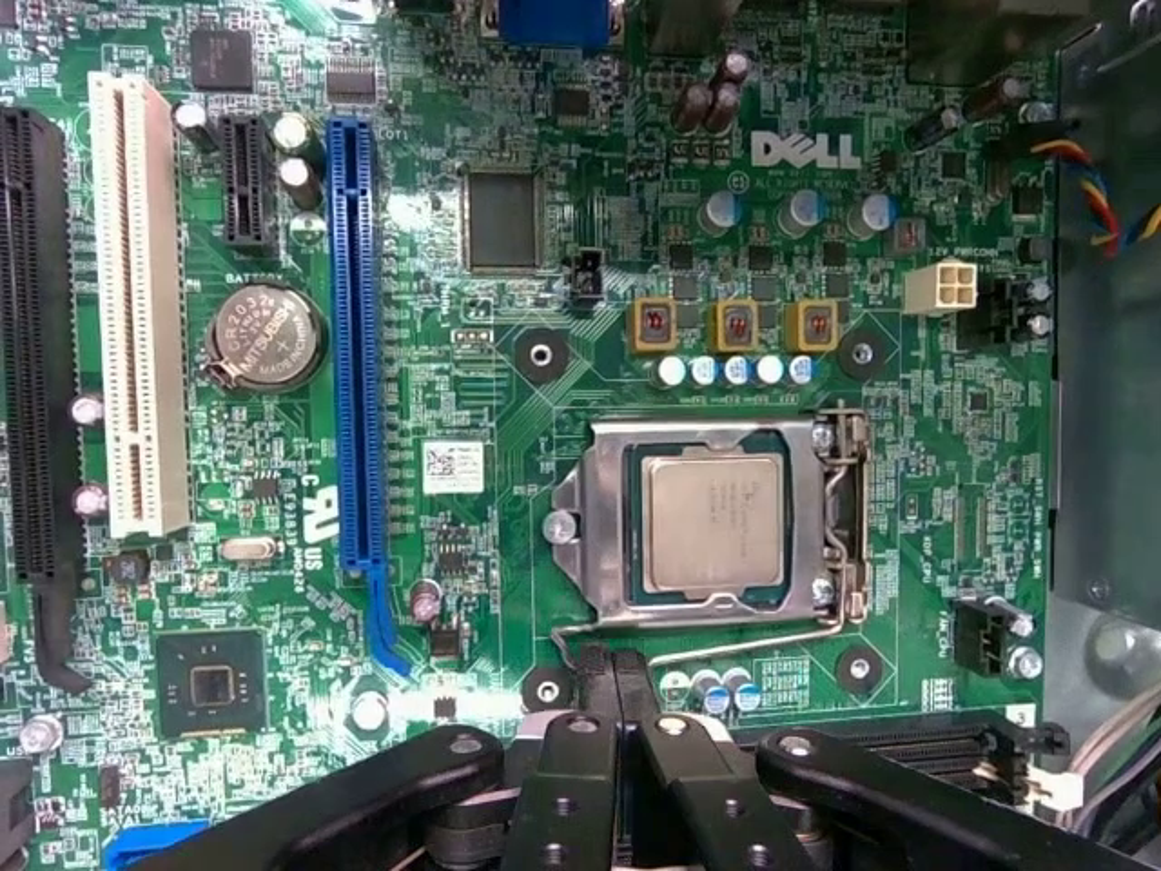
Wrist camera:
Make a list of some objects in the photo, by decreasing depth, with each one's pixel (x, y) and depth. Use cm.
white wire connector: [1063, 792], 16.3 cm
green computer motherboard: [610, 280], 16.2 cm
silver coin cell battery: [802, 211], 15.8 cm
silver coin cell battery: [265, 336], 14.7 cm
multicolored wire bundle: [1109, 234], 13.8 cm

